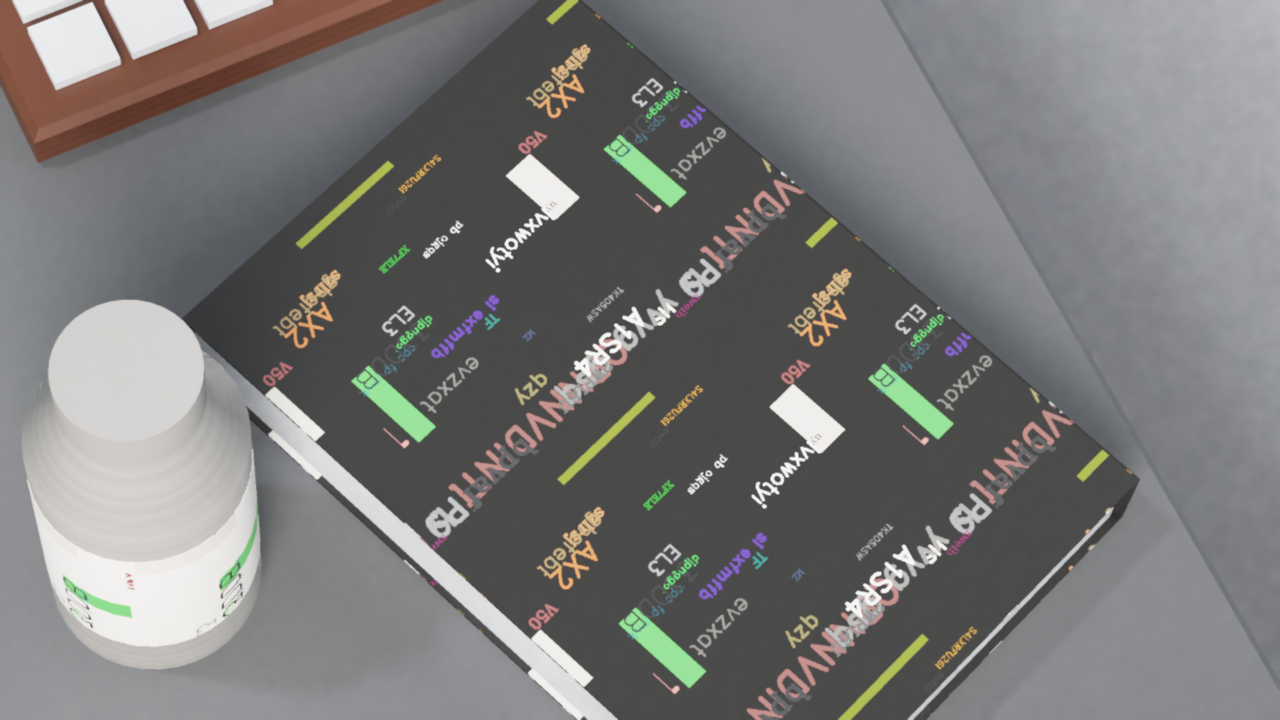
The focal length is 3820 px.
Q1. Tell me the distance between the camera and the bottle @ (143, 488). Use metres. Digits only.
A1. 0.752

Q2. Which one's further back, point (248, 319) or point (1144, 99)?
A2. point (1144, 99)

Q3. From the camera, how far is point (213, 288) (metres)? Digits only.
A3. 0.868

